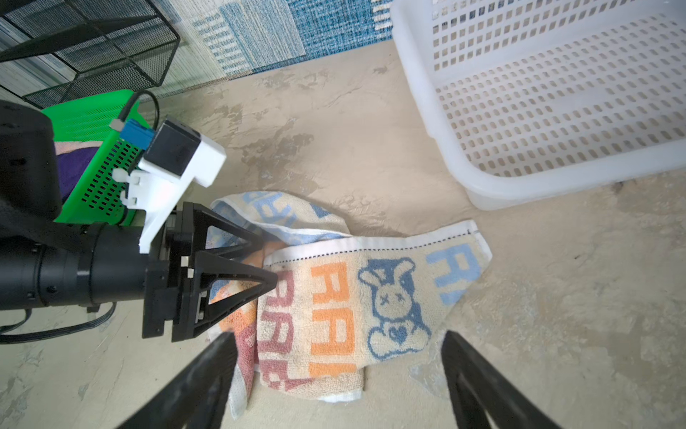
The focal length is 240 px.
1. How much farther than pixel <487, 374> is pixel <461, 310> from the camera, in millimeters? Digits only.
147
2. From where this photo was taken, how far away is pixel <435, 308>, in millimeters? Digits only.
225
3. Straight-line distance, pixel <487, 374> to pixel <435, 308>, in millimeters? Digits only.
166
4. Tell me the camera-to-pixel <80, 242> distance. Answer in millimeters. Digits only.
173
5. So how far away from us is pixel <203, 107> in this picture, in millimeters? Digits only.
504
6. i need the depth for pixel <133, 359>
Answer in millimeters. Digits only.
299
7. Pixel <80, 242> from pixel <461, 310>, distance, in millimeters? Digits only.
306
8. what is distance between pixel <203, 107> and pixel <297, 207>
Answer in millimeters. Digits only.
371
